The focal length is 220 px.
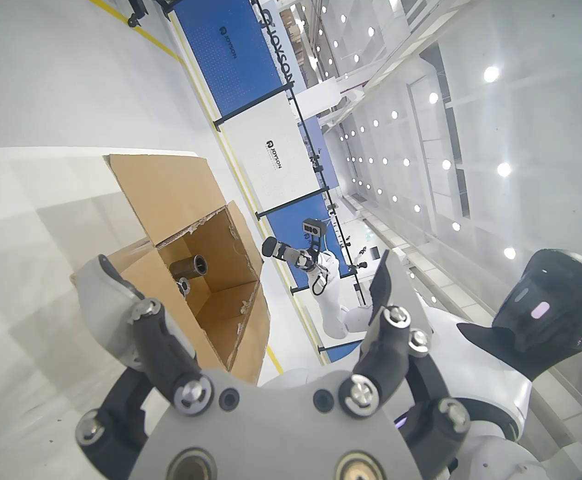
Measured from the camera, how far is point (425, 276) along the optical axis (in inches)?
242.66

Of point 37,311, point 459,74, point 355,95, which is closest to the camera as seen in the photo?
point 37,311

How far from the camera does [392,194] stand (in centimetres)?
764.8

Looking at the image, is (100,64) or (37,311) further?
(100,64)

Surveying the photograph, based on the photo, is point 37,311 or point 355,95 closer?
point 37,311

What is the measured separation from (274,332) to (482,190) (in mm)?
5140

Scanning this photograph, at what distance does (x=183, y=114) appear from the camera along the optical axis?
88.49 inches

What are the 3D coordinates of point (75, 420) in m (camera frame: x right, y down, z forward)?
(-0.276, 0.233, 0.234)

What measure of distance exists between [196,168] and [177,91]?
2561 millimetres

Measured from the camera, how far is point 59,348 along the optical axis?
0.246 metres

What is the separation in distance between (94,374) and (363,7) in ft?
26.708

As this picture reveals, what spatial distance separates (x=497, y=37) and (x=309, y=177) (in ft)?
13.159

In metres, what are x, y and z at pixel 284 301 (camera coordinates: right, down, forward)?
(-0.102, 0.968, 3.455)

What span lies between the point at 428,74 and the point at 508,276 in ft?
15.457

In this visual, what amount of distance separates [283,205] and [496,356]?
308.8 centimetres

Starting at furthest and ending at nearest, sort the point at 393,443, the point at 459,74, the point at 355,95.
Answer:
1. the point at 355,95
2. the point at 459,74
3. the point at 393,443

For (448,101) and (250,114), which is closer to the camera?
(250,114)

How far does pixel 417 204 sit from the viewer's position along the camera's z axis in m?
6.696

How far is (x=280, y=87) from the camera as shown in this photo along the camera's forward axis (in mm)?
2824

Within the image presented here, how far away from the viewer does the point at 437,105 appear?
4.976 metres

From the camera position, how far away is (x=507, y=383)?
1.273 ft

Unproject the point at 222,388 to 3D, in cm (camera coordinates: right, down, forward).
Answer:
(-1.9, 4.2, 5.9)

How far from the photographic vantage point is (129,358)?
7.8 cm
